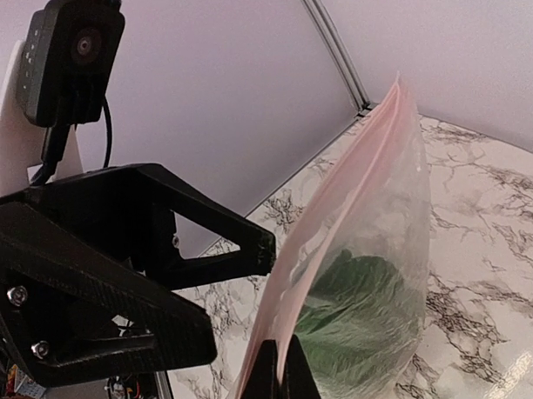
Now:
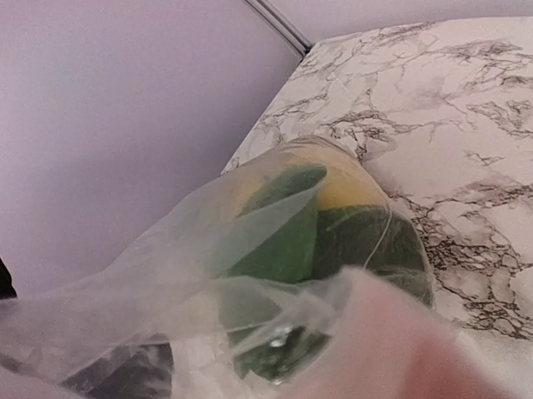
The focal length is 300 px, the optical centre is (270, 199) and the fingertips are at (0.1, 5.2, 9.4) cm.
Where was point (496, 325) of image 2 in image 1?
[477, 371]
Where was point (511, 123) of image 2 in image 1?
[518, 247]
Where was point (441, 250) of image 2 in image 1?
[453, 319]
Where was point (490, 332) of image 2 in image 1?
[473, 375]
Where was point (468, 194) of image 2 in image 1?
[478, 287]
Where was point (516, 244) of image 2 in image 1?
[499, 327]
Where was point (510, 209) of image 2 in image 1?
[501, 304]
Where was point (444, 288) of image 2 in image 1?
[450, 343]
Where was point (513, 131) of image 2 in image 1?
[517, 253]
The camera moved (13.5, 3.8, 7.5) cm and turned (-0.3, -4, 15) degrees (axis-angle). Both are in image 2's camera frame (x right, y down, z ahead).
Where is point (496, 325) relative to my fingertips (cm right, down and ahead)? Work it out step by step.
In image 1: (477, 371)
Lens distortion: too large to triangulate
Depth: about 14.1 cm
Right of the camera: about 14.4 cm
Down from the camera: about 8.0 cm
Offset = (right, down, depth) - fingertips = (14.4, 8.0, 14.1) - (0.1, 5.2, 9.4) = (14.3, 2.8, 4.7) cm
Between the fingers? no
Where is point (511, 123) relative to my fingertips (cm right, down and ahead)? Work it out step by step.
In image 1: (518, 247)
Lens distortion: too large to triangulate
Depth: about 19.3 cm
Right of the camera: about 20.6 cm
Down from the camera: about -6.5 cm
Offset = (right, down, depth) - fingertips = (20.6, -6.5, 19.3) - (0.1, 5.2, 9.4) = (20.5, -11.7, 9.9) cm
Between the fingers? no
